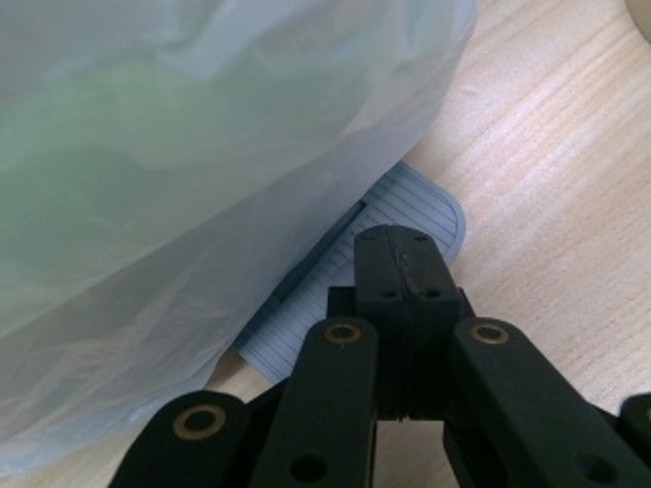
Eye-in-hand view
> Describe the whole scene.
A black gripper with closed jaws points at a grey, ribbed piece with rounded corners. A large translucent plastic bag covers much of the left side and hides part of that piece. The surface underneath is pale with a wood grain.
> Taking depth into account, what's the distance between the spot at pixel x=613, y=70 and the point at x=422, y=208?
About 8 centimeters
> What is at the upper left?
It is a cloudy, translucent plastic bag with a greenish tint showing through.
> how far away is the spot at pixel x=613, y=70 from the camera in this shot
About 13 centimeters
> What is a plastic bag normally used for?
It is normally used for holding or carrying things, or for lining a bin.
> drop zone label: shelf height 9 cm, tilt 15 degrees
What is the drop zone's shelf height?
9 cm
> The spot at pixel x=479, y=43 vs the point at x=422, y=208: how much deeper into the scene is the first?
About 2 centimeters
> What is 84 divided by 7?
12
